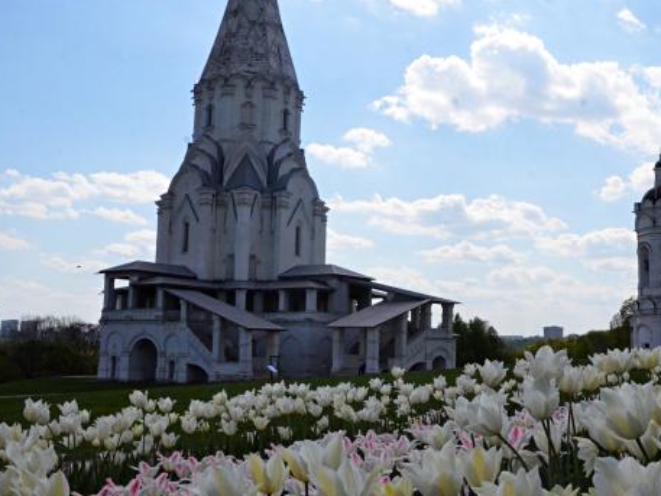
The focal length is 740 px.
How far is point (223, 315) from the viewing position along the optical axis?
4113 cm

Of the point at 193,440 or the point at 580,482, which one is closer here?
the point at 580,482

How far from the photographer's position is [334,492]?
2.14 m

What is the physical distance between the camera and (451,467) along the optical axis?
237 centimetres

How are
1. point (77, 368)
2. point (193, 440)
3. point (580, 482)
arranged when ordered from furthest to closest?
point (77, 368) → point (193, 440) → point (580, 482)

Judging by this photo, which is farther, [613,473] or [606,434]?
[606,434]

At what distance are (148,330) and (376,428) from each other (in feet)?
126

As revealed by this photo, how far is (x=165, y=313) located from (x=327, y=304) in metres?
9.59

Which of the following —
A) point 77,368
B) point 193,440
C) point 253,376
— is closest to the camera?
point 193,440

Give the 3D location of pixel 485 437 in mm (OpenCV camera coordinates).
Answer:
(671, 822, 3188)

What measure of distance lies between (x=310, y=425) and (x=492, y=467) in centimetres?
563

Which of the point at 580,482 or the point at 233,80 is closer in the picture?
the point at 580,482

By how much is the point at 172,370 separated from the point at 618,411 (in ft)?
140

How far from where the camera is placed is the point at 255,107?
5048 centimetres

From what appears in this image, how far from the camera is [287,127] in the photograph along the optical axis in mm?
52152

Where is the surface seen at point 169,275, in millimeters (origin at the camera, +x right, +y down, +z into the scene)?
(-9685, 1652, 47021)

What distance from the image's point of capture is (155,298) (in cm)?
4733

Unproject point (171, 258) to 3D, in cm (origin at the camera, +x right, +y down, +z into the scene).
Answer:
(-1027, 63, 5025)

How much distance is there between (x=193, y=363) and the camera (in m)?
42.8

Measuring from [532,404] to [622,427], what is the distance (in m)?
0.66

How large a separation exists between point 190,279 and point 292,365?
8.84m

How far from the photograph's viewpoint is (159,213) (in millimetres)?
51012

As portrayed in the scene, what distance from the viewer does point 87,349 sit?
68.6 metres
